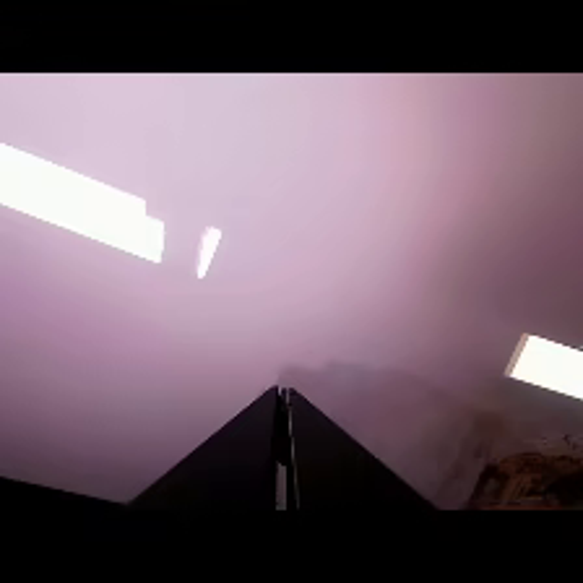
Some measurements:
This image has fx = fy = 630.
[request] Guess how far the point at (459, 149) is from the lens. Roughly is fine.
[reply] 0.41m
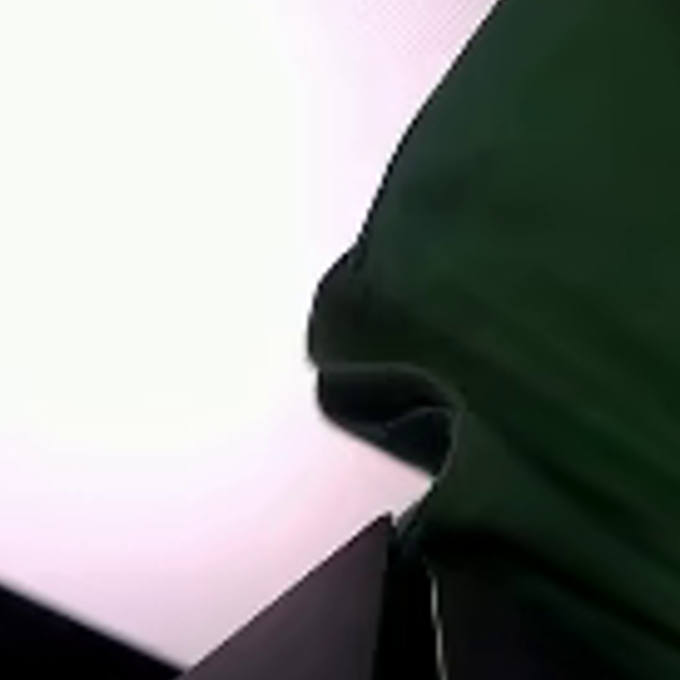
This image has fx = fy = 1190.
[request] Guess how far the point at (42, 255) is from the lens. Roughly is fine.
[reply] 0.27m
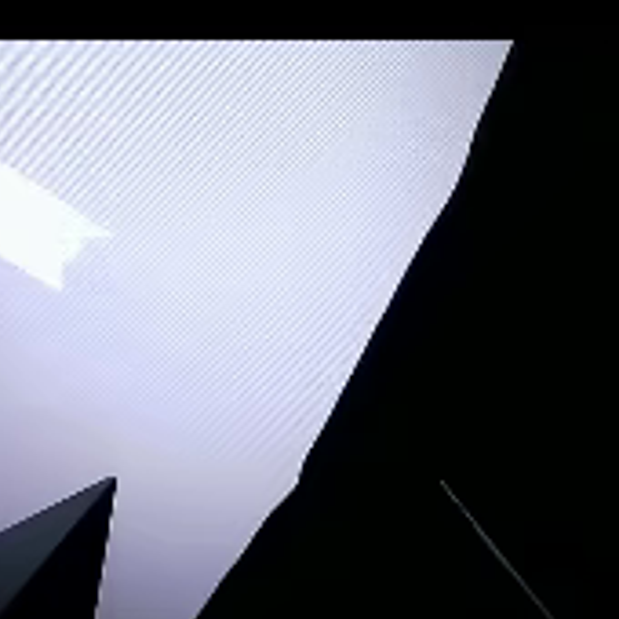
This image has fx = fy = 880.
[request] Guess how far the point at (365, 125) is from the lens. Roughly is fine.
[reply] 0.29m
